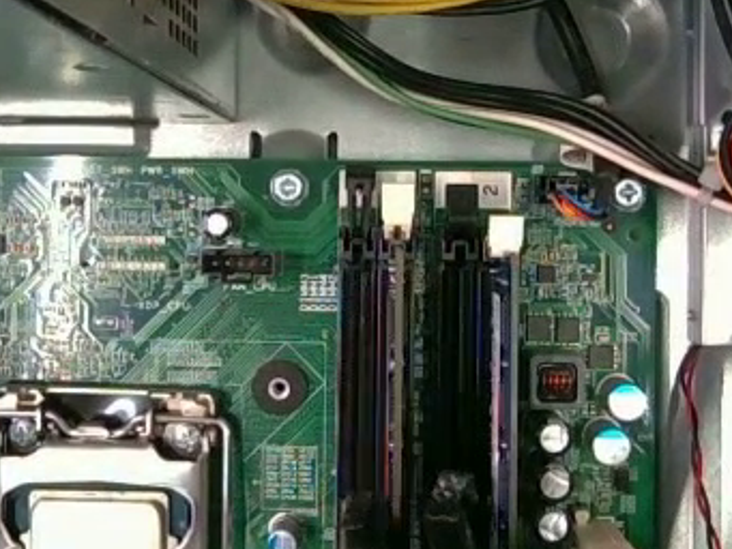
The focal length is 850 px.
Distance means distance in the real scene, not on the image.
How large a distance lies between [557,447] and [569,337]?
0.075 feet

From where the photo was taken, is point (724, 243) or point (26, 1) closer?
point (26, 1)

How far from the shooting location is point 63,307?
0.19 m

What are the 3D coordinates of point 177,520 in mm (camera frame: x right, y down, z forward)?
(-40, 52, 184)

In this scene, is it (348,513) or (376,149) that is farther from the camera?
(376,149)

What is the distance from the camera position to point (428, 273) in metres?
0.17

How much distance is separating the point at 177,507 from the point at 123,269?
0.05 metres

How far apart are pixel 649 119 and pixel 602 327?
0.156 feet

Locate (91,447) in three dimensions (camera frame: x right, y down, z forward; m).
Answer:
(-0.058, 0.036, 0.183)

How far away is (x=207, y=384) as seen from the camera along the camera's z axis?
18.6 cm

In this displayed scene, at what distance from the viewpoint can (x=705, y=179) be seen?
16.9 cm

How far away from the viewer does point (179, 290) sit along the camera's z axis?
0.607ft

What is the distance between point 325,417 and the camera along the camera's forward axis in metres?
0.18

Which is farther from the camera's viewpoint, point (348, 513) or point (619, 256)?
point (619, 256)

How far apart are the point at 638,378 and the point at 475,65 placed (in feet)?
0.25

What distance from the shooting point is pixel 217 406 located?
7.28 inches

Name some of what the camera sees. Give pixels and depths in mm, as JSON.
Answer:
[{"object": "green motherboard", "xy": [140, 292], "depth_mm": 185}, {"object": "processor socket", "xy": [97, 528], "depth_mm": 183}]

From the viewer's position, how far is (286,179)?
183 millimetres
